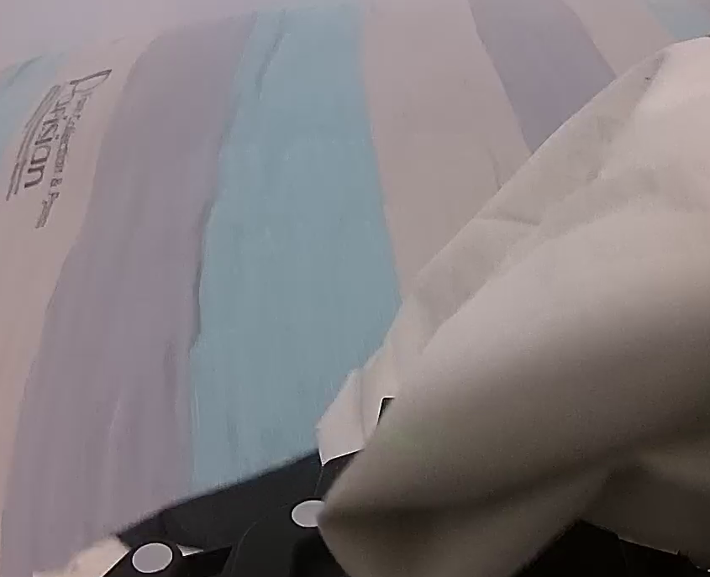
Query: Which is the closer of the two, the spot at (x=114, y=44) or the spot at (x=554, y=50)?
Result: Looks like the spot at (x=554, y=50).
